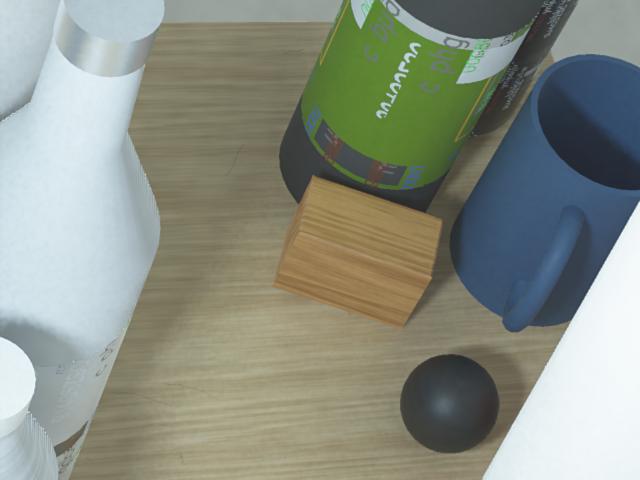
> So how far away from us is the mug at (552, 198) in this picture? No need to be exact. Don't use digits.
nine hundred one millimetres
> Is the ball at (449, 403) less than 2000 millimetres away from where the picture was taken?
yes
> Is the separation between the block at (358, 252) and the camera under 2000 millimetres?
yes
> Checking: how far is point (410, 25) from my camera right now? No need to be exact. Don't use digits.
eight hundred fifty-seven millimetres
> Guess how far point (629, 150) is from the lens. No need to be exact. Don't use digits.
nine hundred fifty-eight millimetres
> Please verify whether the lens is less than 1000 millimetres from point (41, 91).
yes
